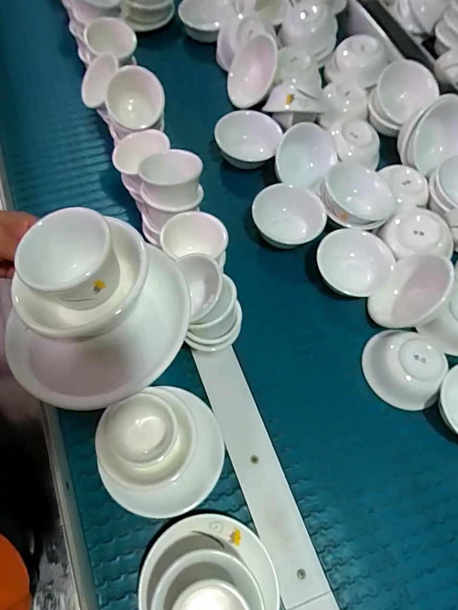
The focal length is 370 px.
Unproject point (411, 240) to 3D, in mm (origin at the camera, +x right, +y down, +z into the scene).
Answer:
(264, -90, 576)

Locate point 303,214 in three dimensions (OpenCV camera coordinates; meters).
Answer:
(0.110, -0.135, 0.588)

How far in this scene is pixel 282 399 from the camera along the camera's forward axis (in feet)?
1.60

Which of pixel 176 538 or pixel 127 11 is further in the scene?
pixel 127 11

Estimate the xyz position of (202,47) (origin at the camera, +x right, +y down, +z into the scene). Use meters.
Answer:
(-0.061, -0.530, 0.811)

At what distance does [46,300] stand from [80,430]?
21.5 centimetres

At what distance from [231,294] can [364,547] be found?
0.33 metres

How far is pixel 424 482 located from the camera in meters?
0.46

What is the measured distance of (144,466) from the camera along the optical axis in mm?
394

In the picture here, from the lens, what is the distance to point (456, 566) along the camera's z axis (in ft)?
1.40

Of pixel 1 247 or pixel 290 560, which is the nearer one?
pixel 1 247

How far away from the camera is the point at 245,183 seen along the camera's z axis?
0.64 m

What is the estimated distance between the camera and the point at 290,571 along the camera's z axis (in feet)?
1.30

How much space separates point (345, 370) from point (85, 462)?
0.37 meters

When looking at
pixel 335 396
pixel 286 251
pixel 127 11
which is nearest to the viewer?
pixel 335 396

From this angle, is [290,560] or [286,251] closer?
[290,560]

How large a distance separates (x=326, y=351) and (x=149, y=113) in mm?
412

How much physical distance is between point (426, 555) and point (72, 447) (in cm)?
44.1

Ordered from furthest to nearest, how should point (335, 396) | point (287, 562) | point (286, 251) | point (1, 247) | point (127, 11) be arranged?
1. point (127, 11)
2. point (286, 251)
3. point (335, 396)
4. point (287, 562)
5. point (1, 247)

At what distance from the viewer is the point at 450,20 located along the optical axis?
82.1cm

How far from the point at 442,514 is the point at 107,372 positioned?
17.34 inches

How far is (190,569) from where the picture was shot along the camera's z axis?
0.36 meters

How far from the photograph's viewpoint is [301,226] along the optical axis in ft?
1.92
